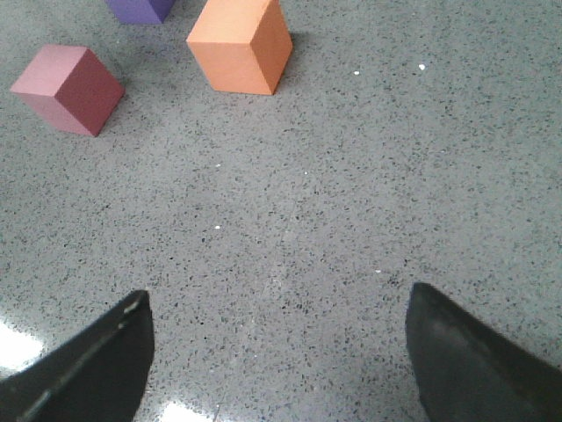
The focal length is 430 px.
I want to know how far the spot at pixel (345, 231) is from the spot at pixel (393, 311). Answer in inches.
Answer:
about 2.5 inches
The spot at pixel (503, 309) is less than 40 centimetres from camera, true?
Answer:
yes
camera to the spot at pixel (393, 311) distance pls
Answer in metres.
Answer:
about 0.274 metres
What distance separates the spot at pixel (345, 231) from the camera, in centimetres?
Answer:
about 30.8 centimetres
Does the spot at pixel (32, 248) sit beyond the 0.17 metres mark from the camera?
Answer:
yes
